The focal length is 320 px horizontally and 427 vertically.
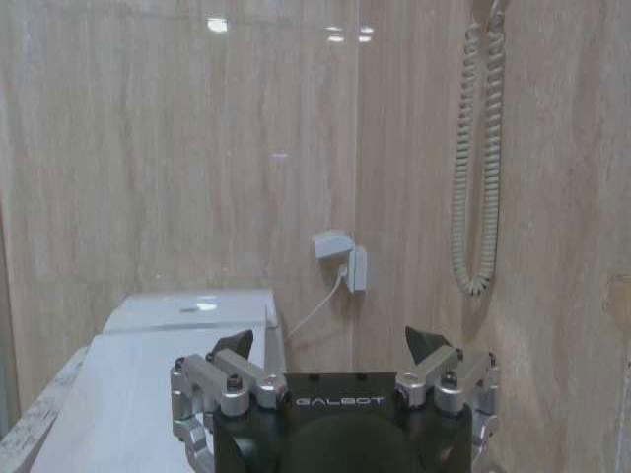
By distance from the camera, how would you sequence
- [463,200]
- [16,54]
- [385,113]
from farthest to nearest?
[16,54]
[385,113]
[463,200]

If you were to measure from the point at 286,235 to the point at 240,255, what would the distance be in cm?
15.4

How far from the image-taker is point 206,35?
0.93 meters

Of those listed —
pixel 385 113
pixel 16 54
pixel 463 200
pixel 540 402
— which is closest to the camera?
pixel 540 402

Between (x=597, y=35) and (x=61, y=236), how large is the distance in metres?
1.20

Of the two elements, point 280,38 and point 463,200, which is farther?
point 280,38

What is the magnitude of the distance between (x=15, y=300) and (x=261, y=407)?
1.18 meters

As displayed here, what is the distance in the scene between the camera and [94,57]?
901 millimetres

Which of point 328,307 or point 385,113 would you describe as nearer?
point 385,113

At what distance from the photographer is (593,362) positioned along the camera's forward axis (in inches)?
10.33

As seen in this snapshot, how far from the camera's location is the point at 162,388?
1.914 feet

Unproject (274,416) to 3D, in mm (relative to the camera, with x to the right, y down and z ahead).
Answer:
(-17, 53, 127)

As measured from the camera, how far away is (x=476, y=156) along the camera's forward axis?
398 mm

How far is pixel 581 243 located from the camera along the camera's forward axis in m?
0.27

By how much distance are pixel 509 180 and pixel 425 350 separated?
0.892ft

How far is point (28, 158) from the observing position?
0.91 meters

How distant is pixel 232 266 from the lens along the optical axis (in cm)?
100.6

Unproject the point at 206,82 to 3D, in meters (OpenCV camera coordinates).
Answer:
(-0.330, -0.351, 0.938)

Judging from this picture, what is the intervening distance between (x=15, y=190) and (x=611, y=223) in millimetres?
1289

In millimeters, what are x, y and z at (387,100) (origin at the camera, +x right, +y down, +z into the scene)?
(165, -249, 750)

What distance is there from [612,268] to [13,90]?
130.5 centimetres

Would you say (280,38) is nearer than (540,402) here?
No

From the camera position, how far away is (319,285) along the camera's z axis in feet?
3.40
